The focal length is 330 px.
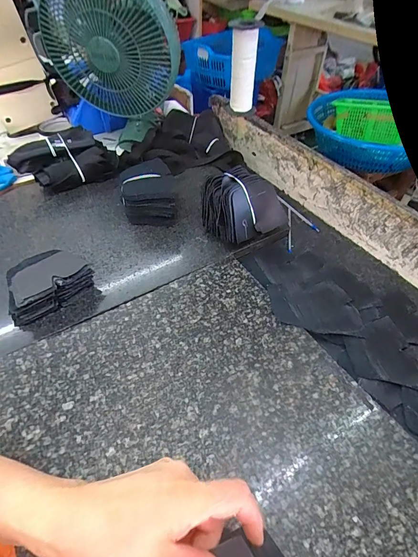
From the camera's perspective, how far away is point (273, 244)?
21.46 inches

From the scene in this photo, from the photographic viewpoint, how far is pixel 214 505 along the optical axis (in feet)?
0.708

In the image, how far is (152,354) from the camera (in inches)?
15.22

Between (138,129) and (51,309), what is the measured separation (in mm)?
509

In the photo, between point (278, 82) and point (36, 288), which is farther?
point (278, 82)

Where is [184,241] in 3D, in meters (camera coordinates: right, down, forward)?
(-0.038, -0.059, 0.527)

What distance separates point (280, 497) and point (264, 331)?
6.91 inches

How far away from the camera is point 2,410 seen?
34.0 cm

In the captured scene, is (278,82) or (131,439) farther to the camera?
(278,82)

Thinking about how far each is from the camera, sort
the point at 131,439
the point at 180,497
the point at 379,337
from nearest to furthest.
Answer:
1. the point at 180,497
2. the point at 131,439
3. the point at 379,337

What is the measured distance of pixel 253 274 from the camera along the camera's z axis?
491 millimetres

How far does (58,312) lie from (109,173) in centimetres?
31.7

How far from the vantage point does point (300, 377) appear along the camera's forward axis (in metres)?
0.372

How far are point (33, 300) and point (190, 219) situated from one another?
0.280 m

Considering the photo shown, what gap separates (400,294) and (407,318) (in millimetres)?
46

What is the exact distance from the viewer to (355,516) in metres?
0.285

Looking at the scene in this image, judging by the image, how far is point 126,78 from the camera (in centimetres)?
60.3

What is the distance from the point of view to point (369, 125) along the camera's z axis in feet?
4.060

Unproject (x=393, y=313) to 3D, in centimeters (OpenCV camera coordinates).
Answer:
(25.2, 4.7, 45.2)

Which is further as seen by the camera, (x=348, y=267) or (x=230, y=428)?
(x=348, y=267)

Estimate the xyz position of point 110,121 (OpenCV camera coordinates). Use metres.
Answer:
(-0.233, -0.371, 0.782)

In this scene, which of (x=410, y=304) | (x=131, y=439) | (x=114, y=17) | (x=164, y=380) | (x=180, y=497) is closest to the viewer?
(x=180, y=497)

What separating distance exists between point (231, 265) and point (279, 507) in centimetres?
29.8
